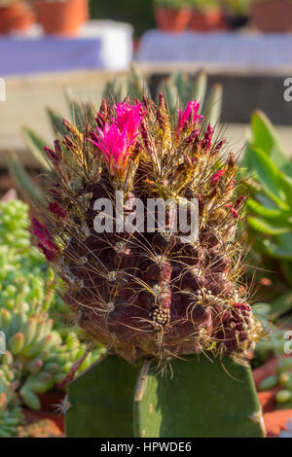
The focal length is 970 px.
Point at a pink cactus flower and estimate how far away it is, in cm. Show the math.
Pixel: (119, 136)
Endpoints: (112, 173), (129, 104)
Apparent size = sqrt((129 - 112)**2 + (173 - 104)**2) = 71 px
True size ~ 1.7 cm
Depth = focal length * true size / apparent size = 970 * 1.7 / 71 = 23.2 cm
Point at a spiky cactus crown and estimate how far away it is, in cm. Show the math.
Pixel: (144, 263)
Endpoints: (105, 101), (183, 352)
Apparent size = sqrt((183 - 105)**2 + (352 - 101)**2) = 263 px
True size ~ 6.4 cm
Depth = focal length * true size / apparent size = 970 * 6.4 / 263 = 23.6 cm
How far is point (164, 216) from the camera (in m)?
0.233
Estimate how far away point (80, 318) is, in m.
0.244
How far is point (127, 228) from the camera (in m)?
0.233
